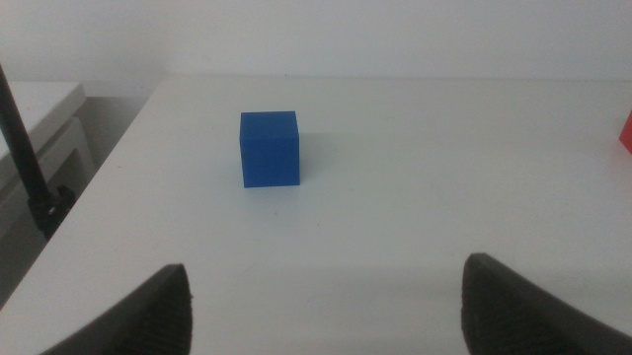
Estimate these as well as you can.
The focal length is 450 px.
Q1. Give the lateral move that would center the gripper on the blue cube seen at (x=269, y=148). In millimetres, please. Reply in plain English.
A1. The left/right gap between the gripper fingers and the blue cube seen at (x=269, y=148) measures 43 millimetres left.

Q2. How far left/right must the TCP travel to sit in line with the dark rod seen at (x=24, y=148) in millimetres? Reply in plain English.
A2. In the left-right direction, the dark rod seen at (x=24, y=148) is displaced from the claw by 282 millimetres left.

Q3. Give the depth of the blue cube seen at (x=269, y=148) relative to the camera. In millimetres, please. Reply in plain English.
A3. From where the picture was taken, the blue cube seen at (x=269, y=148) is about 378 millimetres away.

Q4. What is the remaining forward travel for the fingers to reach the dark rod seen at (x=24, y=148) in millimetres? Reply in plain English.
A4. The axial distance from the jaws to the dark rod seen at (x=24, y=148) is 313 millimetres.

